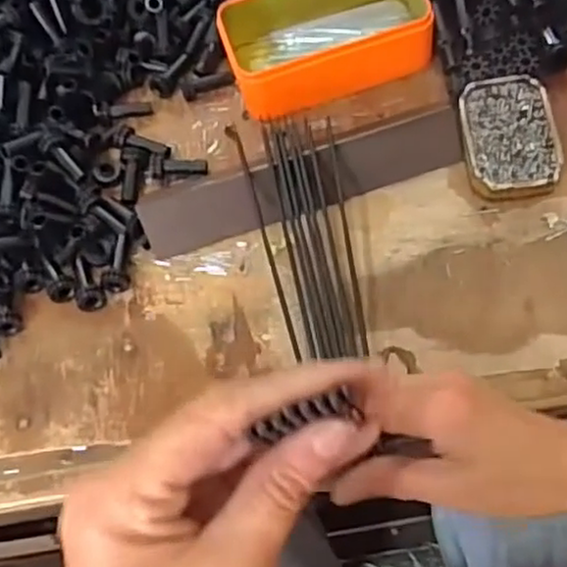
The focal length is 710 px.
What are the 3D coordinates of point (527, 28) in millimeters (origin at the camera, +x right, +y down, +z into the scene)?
(179, -186, 495)

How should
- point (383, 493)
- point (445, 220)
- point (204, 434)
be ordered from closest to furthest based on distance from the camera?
point (204, 434) < point (383, 493) < point (445, 220)

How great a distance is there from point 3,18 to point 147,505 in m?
0.425

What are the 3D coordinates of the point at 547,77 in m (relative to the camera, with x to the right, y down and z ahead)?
(0.191, -0.148, 0.486)

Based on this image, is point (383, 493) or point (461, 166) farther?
point (461, 166)

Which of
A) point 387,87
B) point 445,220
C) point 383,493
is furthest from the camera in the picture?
point 387,87

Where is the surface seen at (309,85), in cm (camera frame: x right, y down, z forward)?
(2.1, -14.1, 50.4)

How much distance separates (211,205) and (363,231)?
103 millimetres

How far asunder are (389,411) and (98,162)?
296mm

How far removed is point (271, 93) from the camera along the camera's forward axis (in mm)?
502

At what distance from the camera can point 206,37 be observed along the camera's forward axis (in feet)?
1.759

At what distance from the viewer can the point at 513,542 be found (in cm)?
45.9

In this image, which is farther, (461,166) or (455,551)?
(455,551)

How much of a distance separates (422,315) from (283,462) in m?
0.238

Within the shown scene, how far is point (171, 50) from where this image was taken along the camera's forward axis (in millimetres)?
544

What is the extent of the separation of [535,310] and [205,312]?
0.688 ft

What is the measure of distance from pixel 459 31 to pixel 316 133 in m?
0.140

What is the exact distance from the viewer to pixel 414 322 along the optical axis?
1.448ft

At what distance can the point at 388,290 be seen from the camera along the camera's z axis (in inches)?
17.80

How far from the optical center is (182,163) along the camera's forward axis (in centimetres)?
50.1

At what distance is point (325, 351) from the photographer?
432 mm

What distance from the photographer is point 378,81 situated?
506 mm

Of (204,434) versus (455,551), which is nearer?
(204,434)
